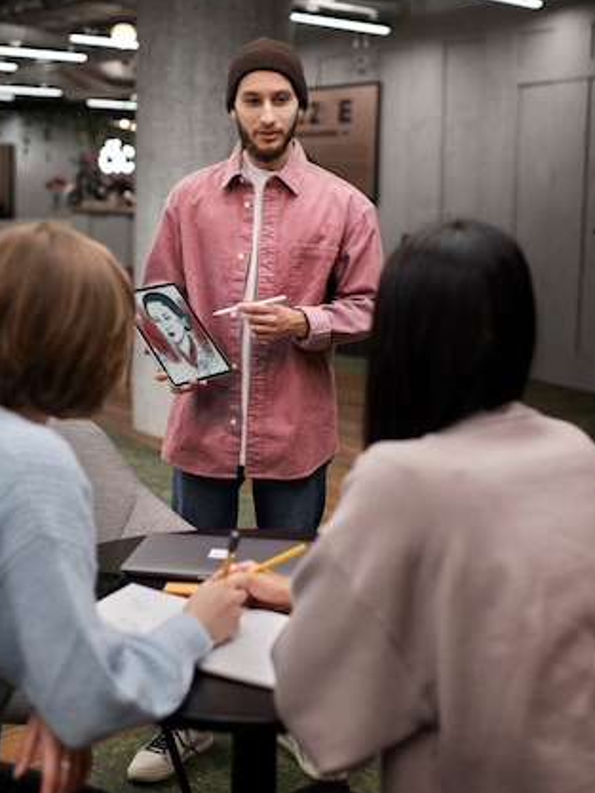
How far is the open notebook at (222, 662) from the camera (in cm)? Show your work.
Edge pixels: (97, 611), (273, 647)
Physical span parallel to the image plane: about 27.6 cm
Span in pixels = sqrt((273 - 97)^2 + (647 - 611)^2) = 180 px
Focal length: about 1180 px
Depth = focal length * physical span / span in pixels = 1180 * 27.6 / 180 = 180.9 cm
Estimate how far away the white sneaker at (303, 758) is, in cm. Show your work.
Edge pixels: (277, 736), (343, 780)
Physical span parallel to the image plane: about 20.6 cm
Span in pixels = sqrt((343 - 277)^2 + (780 - 736)^2) = 79 px
Depth = focal length * physical span / span in pixels = 1180 * 20.6 / 79 = 307.7 cm
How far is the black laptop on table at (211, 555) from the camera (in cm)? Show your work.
Edge pixels: (136, 545), (309, 542)
Physical span parallel to the image plane: about 31.4 cm
Span in pixels = sqrt((309 - 136)^2 + (545 - 542)^2) = 173 px
Depth = focal length * physical span / span in pixels = 1180 * 31.4 / 173 = 214.2 cm
